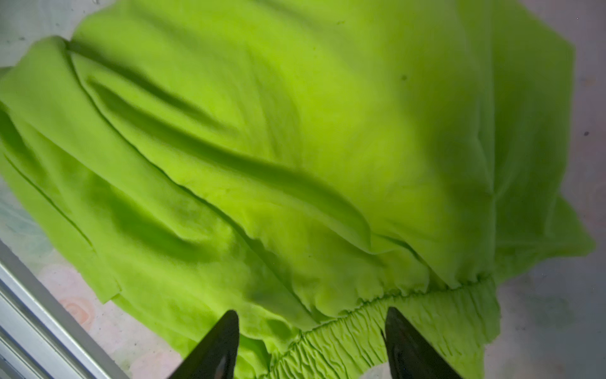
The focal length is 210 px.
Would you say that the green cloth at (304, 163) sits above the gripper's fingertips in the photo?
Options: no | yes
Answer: yes
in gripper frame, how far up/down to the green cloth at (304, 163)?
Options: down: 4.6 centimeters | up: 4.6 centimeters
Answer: up: 4.6 centimeters
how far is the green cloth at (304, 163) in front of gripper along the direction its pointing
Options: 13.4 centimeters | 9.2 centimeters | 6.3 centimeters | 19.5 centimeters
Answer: 6.3 centimeters
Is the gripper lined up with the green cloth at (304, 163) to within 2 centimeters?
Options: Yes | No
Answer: No
